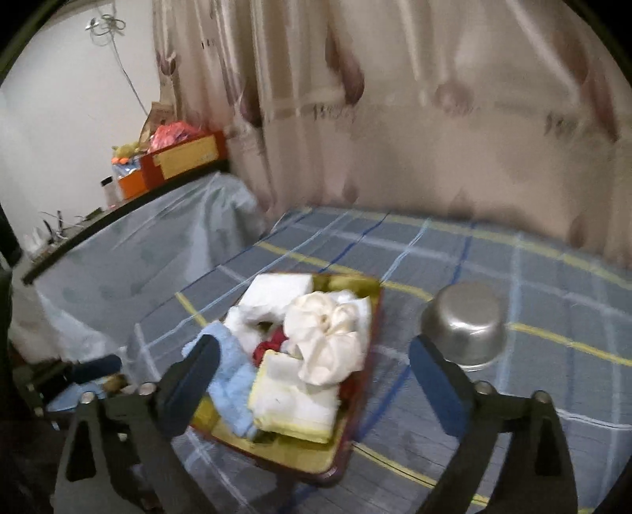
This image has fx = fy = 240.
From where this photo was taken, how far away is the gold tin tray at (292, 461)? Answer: approx. 16.8 centimeters
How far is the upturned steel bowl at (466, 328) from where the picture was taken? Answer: approx. 21.5 centimeters
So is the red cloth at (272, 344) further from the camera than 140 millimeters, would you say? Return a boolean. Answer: true
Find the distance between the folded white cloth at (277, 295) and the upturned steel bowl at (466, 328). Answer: approx. 20.9 centimeters
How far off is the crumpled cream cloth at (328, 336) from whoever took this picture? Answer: approx. 19.6 centimeters
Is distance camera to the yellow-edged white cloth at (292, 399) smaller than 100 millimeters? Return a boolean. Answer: false
